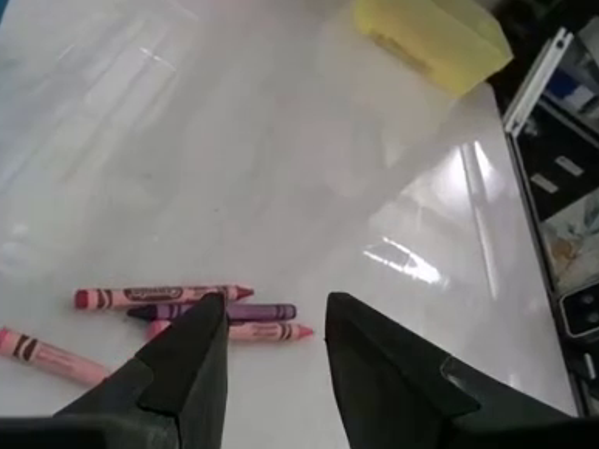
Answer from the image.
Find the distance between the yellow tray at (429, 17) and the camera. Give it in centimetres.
Around 57.4 centimetres.
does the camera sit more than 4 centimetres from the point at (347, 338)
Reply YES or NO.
YES
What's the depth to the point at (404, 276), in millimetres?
The camera is 364 millimetres from the point at (404, 276).
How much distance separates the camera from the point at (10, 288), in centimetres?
About 19.3 centimetres from the camera.
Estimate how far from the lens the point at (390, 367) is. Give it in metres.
It's 0.074 metres away.
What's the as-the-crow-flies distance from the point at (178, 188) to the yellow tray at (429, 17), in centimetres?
It's about 41.2 centimetres.
